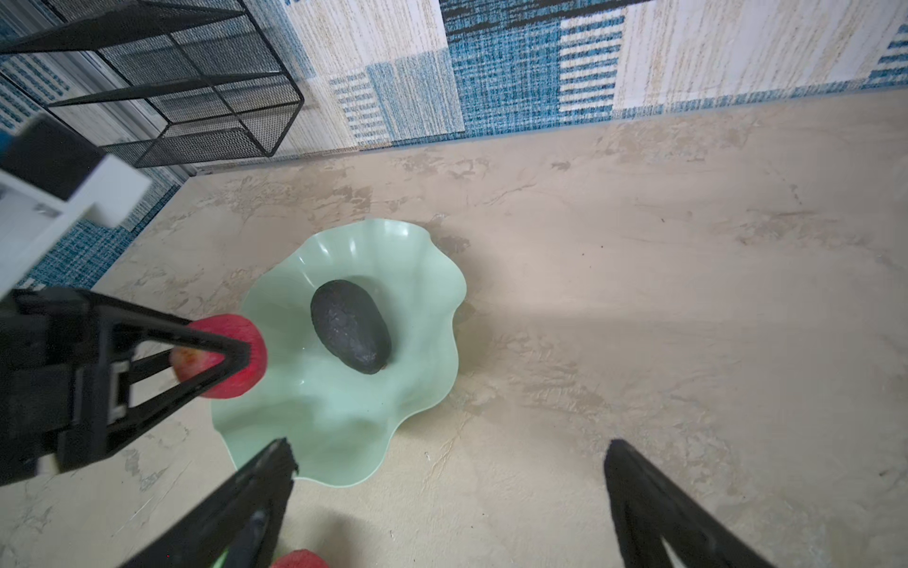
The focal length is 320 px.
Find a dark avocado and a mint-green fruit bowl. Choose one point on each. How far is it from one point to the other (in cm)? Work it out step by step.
Dark avocado: pixel (351, 330), depth ≈ 27.6 cm
Mint-green fruit bowl: pixel (338, 411), depth ≈ 28.9 cm
Offset in the image plane ≈ 7.2 cm
Depth offset = 28.9 - 27.6 = 1.3 cm
Total distance = √(offset in the image plane² + depth offset²) = √(7.2² + 1.3²) = 7.3 cm
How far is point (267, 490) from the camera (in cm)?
8.2
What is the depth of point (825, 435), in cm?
20.2
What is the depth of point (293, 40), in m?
0.462
